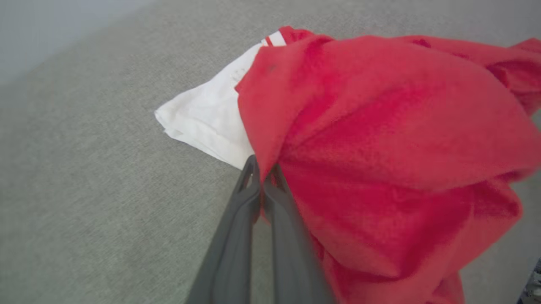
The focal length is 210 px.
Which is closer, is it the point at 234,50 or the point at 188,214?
the point at 188,214

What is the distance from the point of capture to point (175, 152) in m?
0.167

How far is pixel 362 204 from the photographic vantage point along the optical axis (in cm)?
10.8

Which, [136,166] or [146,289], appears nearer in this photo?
[146,289]

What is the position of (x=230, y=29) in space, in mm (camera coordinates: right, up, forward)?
(-41, 125, 222)

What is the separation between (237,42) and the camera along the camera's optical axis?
0.703 ft

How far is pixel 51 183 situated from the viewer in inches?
6.22

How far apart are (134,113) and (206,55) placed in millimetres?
88

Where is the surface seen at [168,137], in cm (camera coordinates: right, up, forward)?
(-8.3, 0.7, 17.2)

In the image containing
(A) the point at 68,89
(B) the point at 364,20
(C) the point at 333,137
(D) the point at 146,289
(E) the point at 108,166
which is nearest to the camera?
(C) the point at 333,137

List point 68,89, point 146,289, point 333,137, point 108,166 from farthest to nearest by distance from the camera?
point 68,89
point 108,166
point 146,289
point 333,137

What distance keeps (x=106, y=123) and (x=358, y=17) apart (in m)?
0.282

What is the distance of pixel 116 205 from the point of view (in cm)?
15.1

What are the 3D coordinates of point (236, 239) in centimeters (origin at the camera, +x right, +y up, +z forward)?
(-1.0, -2.9, 6.3)

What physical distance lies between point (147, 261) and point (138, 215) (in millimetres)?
32

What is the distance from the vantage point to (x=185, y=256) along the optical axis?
140 mm

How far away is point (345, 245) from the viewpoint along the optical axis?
0.342ft

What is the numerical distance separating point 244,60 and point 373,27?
0.506 ft

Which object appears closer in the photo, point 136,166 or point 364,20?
point 136,166

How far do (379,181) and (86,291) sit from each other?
19.8 centimetres

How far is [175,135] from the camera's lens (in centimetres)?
16.7

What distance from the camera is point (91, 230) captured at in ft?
0.475

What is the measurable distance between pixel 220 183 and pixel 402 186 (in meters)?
0.119
